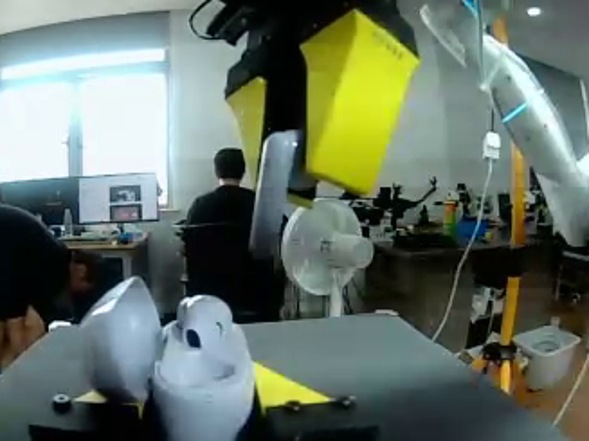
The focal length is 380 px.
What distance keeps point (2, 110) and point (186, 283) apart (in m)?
2.350

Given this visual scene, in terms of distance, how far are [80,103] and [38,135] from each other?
1.473ft

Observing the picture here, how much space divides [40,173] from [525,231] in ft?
10.356

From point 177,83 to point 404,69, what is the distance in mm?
2975

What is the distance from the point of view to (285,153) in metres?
0.090

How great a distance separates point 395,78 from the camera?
3.48 inches

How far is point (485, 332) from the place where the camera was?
1.666 metres

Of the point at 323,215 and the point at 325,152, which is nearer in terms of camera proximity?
the point at 325,152

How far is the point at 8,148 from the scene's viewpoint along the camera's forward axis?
245.3 cm

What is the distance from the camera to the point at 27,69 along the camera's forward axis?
2440 millimetres

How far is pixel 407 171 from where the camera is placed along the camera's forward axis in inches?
122.88

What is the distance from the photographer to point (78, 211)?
2268mm

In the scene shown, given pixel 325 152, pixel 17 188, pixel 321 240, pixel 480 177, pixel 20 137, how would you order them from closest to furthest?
pixel 325 152
pixel 321 240
pixel 17 188
pixel 20 137
pixel 480 177

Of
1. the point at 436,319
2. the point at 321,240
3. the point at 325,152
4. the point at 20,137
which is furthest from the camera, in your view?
the point at 20,137

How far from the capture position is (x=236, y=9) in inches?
5.96

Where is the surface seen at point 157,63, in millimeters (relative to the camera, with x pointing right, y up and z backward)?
(-1044, 1277, -2719)

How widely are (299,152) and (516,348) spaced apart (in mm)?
1127

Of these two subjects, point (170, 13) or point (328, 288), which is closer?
point (328, 288)

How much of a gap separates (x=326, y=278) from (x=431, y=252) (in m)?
0.563

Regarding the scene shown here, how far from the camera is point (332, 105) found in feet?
0.272

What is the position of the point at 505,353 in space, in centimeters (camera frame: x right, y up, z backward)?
(61.8, -35.8, -90.8)

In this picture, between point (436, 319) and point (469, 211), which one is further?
point (469, 211)

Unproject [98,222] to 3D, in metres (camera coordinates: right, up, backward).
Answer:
(-1.311, -0.011, -2.306)
